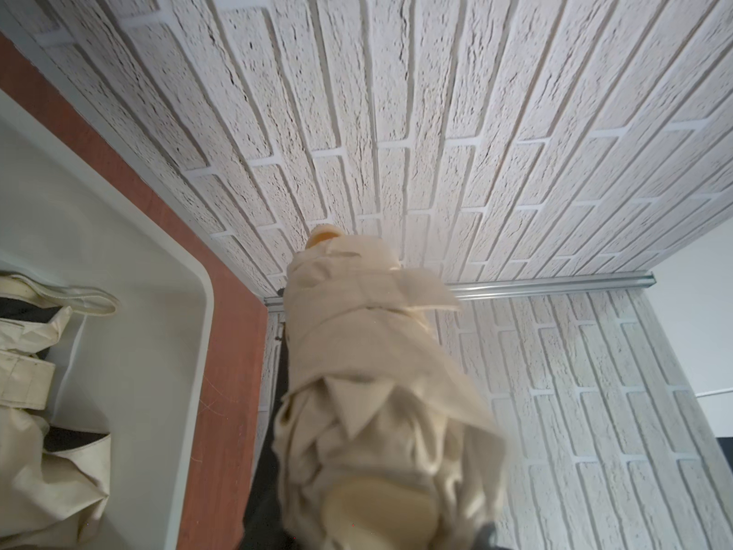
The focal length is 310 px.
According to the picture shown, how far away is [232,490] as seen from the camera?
1.769 feet

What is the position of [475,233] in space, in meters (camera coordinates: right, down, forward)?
(0.214, -0.075, 0.609)

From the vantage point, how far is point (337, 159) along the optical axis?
1.476 feet

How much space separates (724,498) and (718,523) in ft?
0.141

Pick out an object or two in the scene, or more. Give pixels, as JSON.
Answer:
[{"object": "umbrella", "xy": [359, 356]}]

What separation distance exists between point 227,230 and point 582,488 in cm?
81.6

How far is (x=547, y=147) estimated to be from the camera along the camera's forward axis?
17.16 inches

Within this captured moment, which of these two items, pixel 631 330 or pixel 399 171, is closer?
pixel 399 171

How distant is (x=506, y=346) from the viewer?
2.335ft

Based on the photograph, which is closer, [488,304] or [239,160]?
[239,160]

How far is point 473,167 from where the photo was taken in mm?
468

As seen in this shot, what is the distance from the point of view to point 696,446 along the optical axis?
1.937ft

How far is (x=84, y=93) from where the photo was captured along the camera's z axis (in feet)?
1.125

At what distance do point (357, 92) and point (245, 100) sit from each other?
0.131 m

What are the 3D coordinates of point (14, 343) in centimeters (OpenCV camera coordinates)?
(-23.3, 4.3, 20.0)

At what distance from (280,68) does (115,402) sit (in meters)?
0.332

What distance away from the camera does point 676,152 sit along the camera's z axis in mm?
445

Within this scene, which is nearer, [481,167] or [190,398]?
[190,398]
